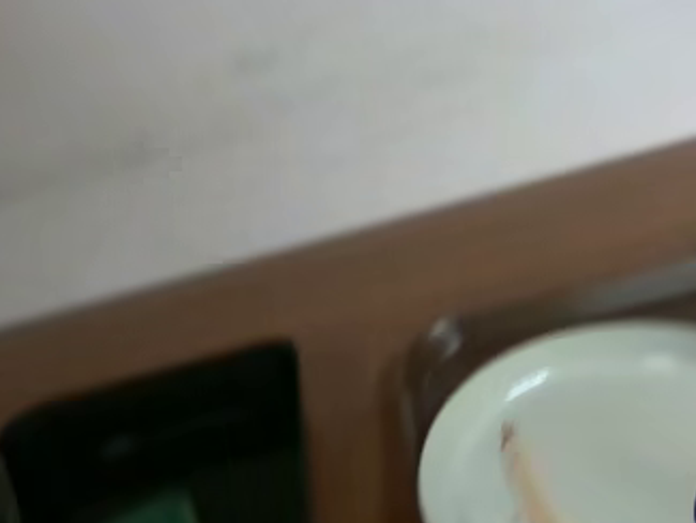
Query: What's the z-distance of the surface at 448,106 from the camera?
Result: about 602 millimeters
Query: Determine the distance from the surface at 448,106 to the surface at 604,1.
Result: about 155 millimeters
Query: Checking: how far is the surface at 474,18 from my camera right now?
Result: about 569 millimeters
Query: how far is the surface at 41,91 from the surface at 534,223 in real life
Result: about 419 millimeters
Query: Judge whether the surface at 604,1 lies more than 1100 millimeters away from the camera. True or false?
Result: false
